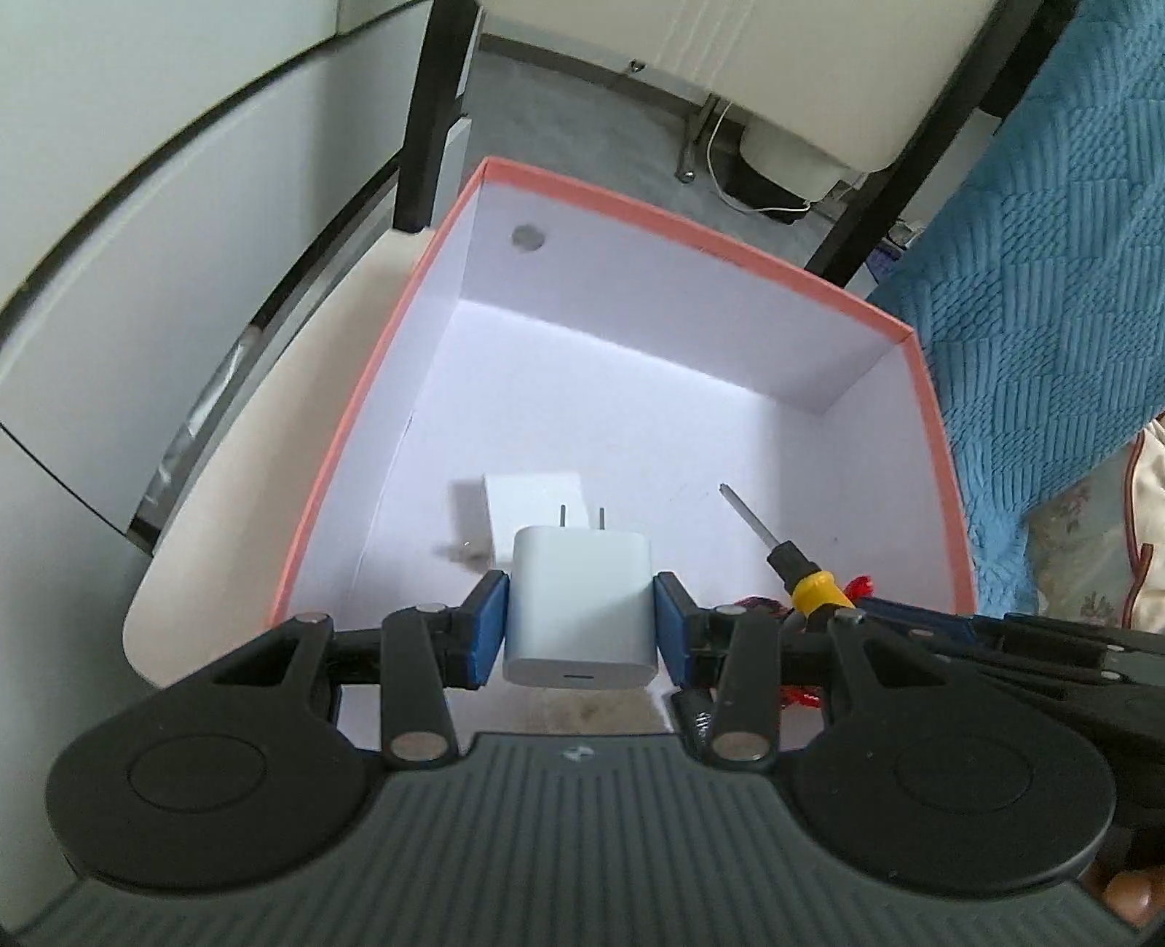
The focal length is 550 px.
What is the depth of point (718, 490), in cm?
36.0
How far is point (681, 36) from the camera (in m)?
0.264
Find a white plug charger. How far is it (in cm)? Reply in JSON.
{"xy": [580, 623], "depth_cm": 14.1}
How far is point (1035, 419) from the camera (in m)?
0.377
